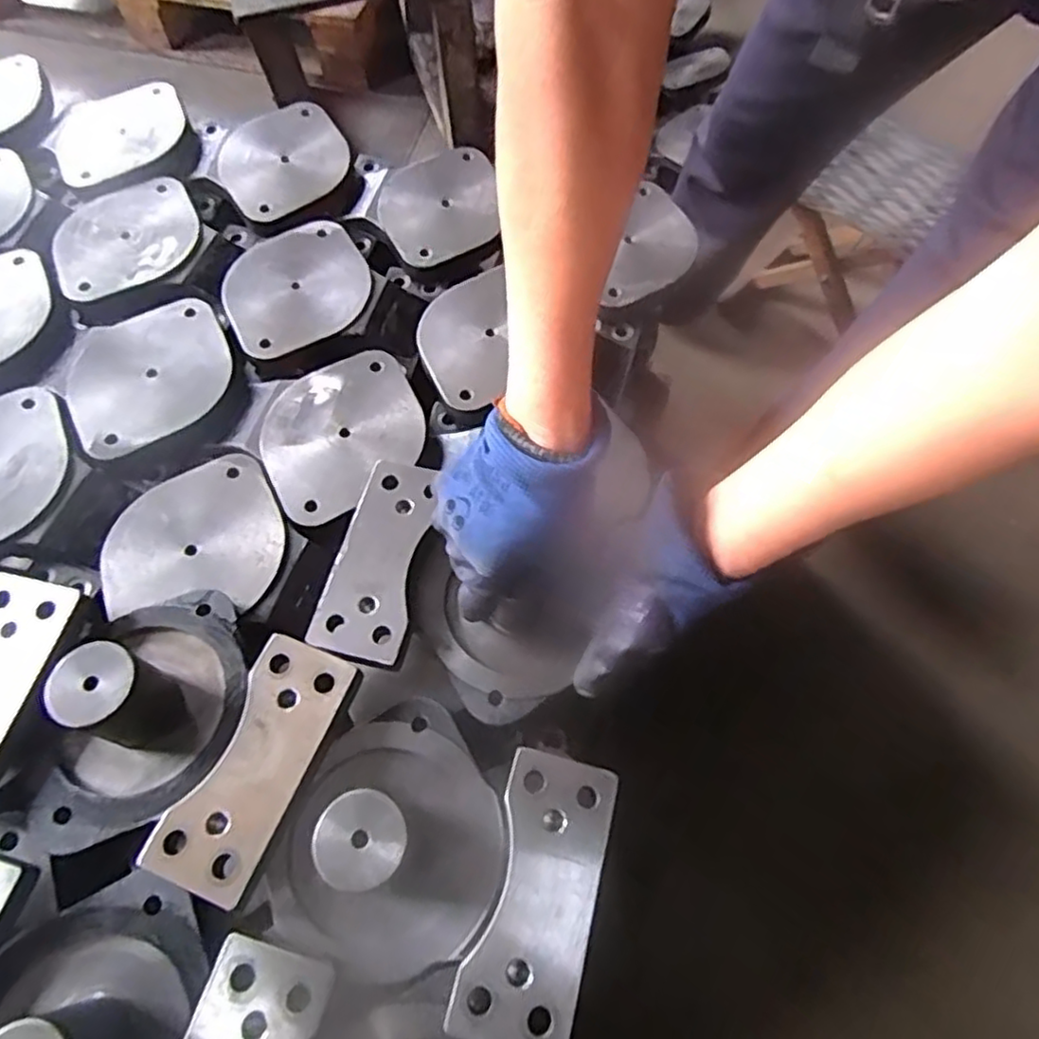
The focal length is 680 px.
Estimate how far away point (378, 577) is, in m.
0.465
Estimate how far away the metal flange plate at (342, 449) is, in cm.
56.8
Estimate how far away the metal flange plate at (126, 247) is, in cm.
66.1
